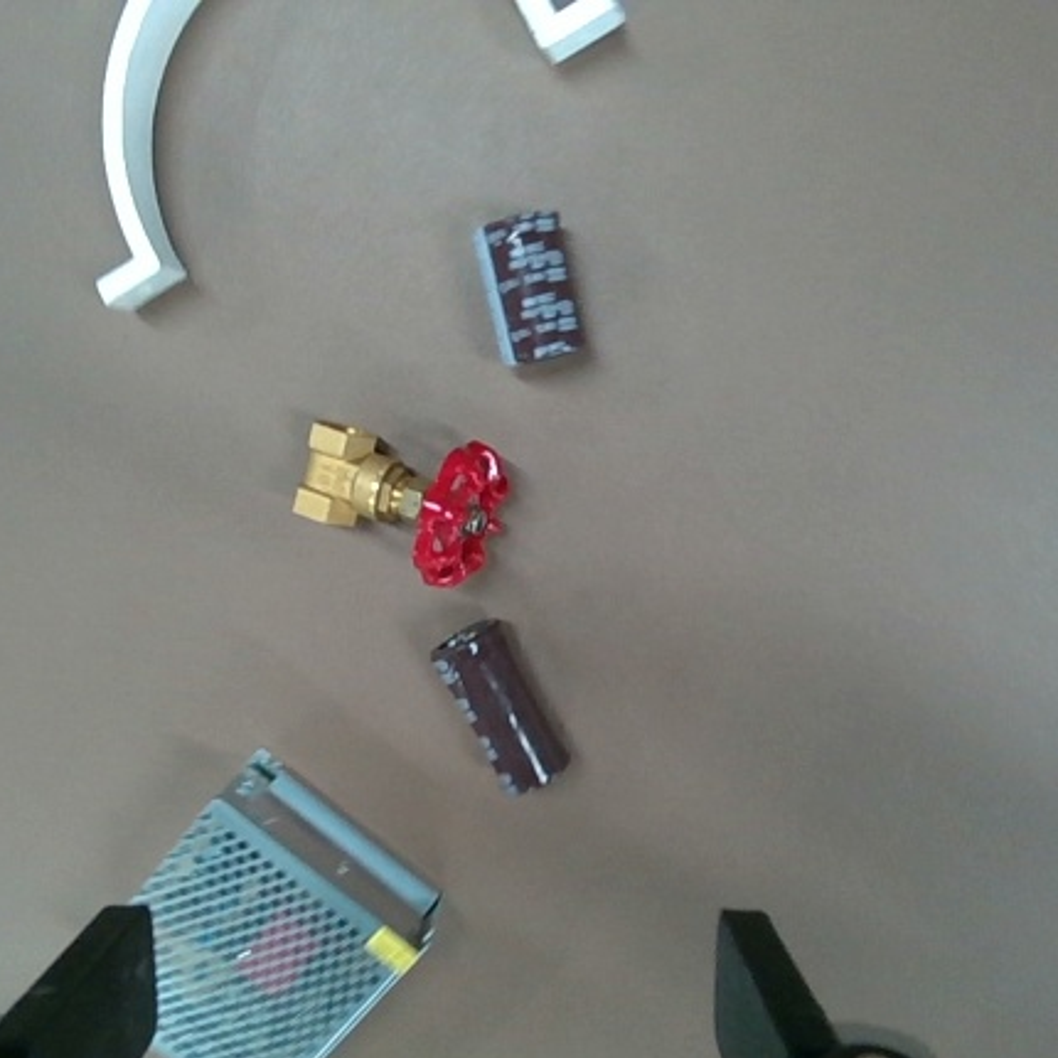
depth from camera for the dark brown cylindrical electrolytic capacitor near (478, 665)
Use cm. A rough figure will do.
I'd estimate 35 centimeters.

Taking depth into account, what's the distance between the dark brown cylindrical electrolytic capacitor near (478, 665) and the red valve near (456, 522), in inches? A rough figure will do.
Roughly 2 inches in a straight line.

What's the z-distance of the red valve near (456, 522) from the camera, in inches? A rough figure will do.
The depth is 13 inches.

